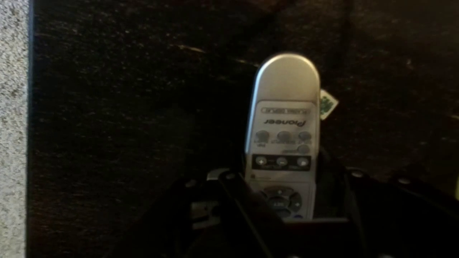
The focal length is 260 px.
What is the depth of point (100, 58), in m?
0.174
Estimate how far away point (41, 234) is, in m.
0.219
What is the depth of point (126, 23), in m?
0.168
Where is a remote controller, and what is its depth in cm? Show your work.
Position in the image: (282, 135)
Opposite edges: (246, 134), (318, 140)
Apparent size = √((318 - 246)² + (140 - 134)²) = 72 px
Physical size ≈ 4.2 cm
Depth = focal length × physical size / apparent size = 260 × 4.2 / 72 = 15.2 cm
